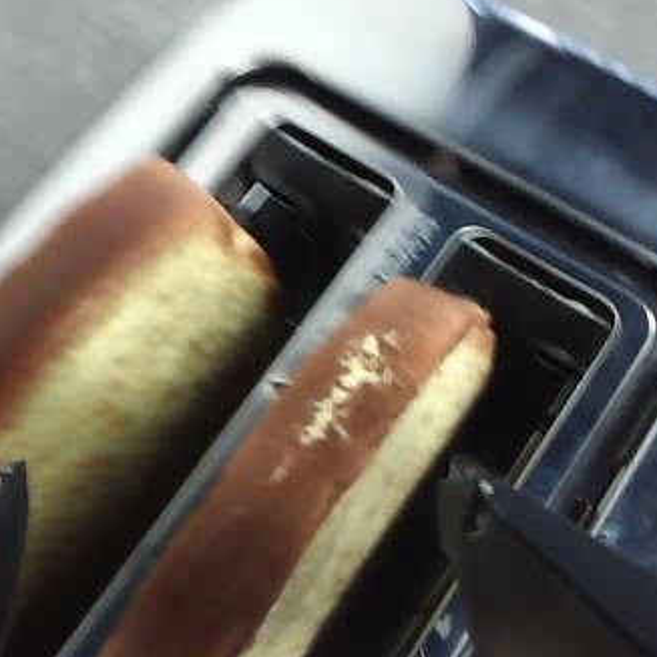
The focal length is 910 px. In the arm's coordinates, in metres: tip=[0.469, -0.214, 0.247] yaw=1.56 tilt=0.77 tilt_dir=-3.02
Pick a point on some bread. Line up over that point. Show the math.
Bread: pixel (228, 611)
Where the gripper would land: (241, 499)
Error right in the image ≈ -0.002 m
Error up in the image ≈ -0.016 m
Image right, in the arm's axes = (cos(yaw), sin(yaw)) = (cos(1.56), sin(1.56)) = (0.011, 1.000)
Image up, in the arm's axes = (-sin(yaw), cos(yaw)) = (-1.000, 0.011)
Move = error right × image right + error up × image up = -0.002 × (0.011, 1.000) + (-0.016) × (-1.000, 0.011) = (0.016, -0.002) m
Goal = tip + move = (0.469, -0.214) + (0.016, -0.002) = (0.485, -0.216) m
Length of the move = √(0.016² + (-0.002)²) = 0.016 m
Lined up before the move (within 0.02 m)? 0.016 < 0.02, so yes
